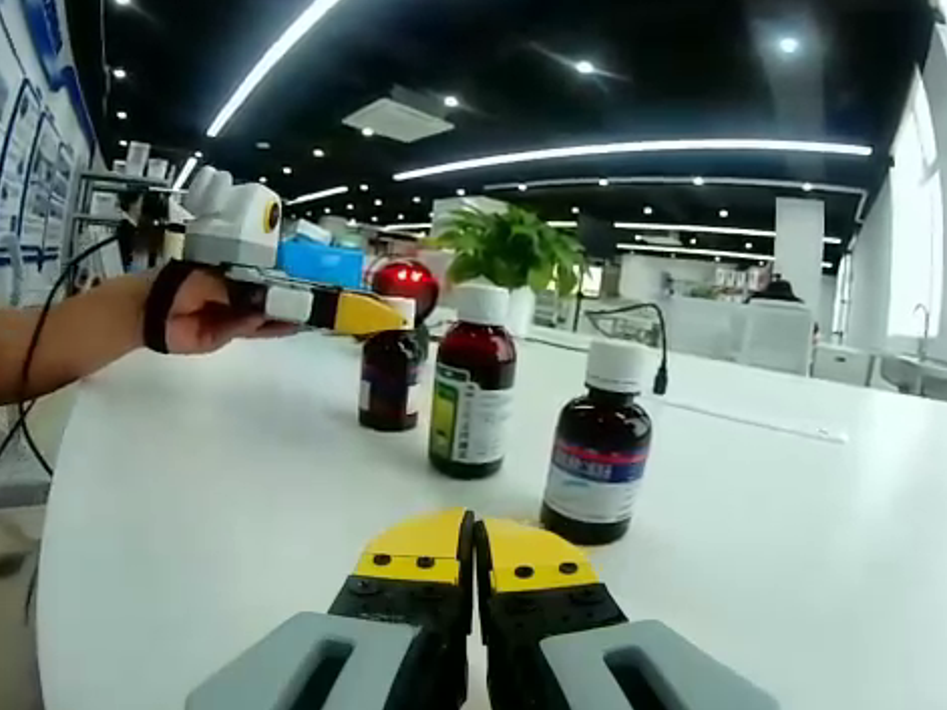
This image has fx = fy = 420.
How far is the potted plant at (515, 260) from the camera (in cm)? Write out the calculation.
True span ≈ 28.3 cm
Edges: (459, 212), (547, 288)
Span in pixels = √((547 − 459)² + (288 − 212)²) = 116 px
Distance from the camera = focal length × true span / span in pixels = 420 × 28.3 / 116 = 102.5 cm
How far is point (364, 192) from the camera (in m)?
5.49
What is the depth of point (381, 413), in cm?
30.5
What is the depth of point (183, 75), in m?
3.10
